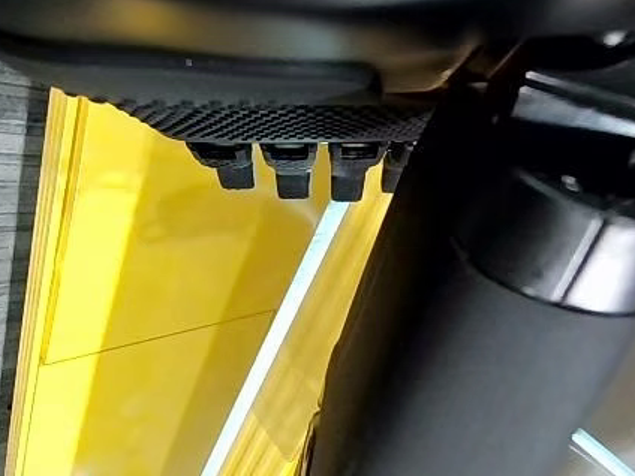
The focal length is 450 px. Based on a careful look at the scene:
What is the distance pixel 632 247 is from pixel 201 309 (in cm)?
81.8

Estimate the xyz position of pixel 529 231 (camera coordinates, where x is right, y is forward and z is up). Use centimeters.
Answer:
(2.7, 5.7, 0.1)

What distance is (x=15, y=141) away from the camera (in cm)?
65.8

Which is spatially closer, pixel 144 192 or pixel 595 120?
pixel 595 120

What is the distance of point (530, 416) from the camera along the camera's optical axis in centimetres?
7.1

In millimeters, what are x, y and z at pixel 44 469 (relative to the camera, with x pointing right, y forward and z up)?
(-482, 816, -408)

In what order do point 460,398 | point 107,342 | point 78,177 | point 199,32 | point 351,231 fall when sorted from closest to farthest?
point 199,32, point 460,398, point 351,231, point 78,177, point 107,342

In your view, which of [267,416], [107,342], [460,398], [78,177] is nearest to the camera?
[460,398]

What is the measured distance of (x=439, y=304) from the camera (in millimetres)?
67

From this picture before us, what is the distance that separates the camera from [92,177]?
53.7 centimetres

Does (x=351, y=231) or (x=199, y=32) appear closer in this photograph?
(x=199, y=32)

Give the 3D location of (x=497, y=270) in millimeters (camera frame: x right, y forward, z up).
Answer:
(24, 60, -4)

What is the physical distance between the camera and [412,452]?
82 millimetres

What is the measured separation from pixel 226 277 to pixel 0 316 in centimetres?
40.2

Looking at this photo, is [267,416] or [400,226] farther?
[267,416]

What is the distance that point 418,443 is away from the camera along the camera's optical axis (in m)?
0.08

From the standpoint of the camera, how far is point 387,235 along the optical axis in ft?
0.26

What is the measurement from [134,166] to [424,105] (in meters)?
0.55

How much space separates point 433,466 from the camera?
82 mm

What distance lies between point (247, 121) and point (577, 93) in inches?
2.11

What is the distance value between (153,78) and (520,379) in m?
0.07

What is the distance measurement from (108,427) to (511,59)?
3.208ft

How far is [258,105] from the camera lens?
2.75 inches
